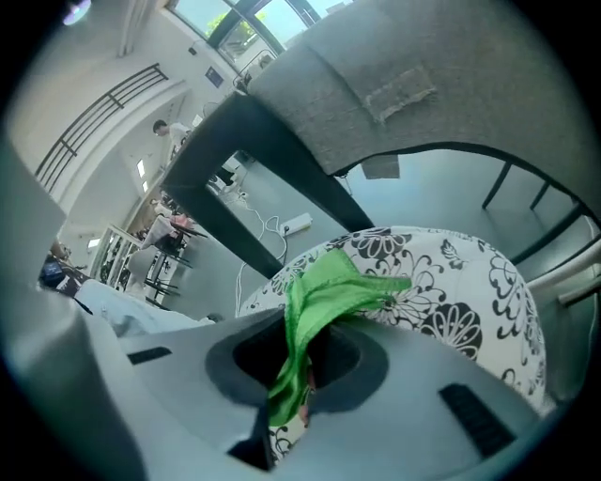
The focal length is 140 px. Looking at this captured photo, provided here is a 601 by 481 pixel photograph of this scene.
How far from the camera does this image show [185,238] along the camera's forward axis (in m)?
2.946

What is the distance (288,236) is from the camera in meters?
0.991

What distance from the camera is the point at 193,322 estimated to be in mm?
627

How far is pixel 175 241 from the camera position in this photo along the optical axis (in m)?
2.747

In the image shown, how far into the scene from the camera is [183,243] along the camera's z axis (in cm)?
288.4

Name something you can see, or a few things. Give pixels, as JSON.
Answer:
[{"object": "seat", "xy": [451, 292]}]
